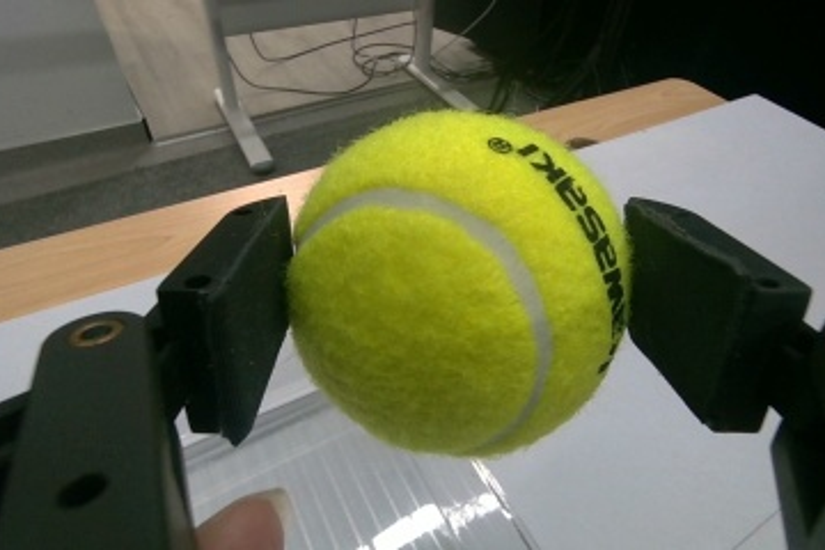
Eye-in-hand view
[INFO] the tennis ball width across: 6.5 centimetres
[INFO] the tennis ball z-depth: 8.2 centimetres
